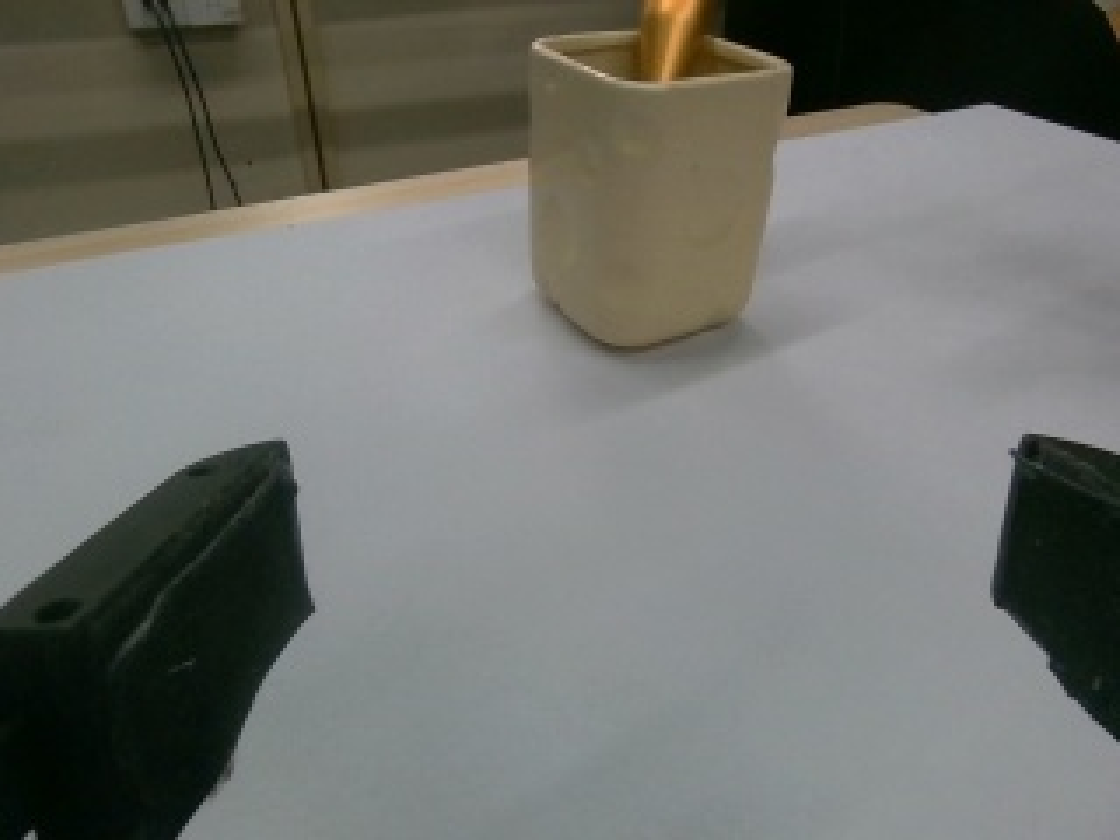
### Would the cream square cup go between two walls 2.3 inches apart?
no

### Please report the distance between the lens and the cream square cup.
10.3 inches

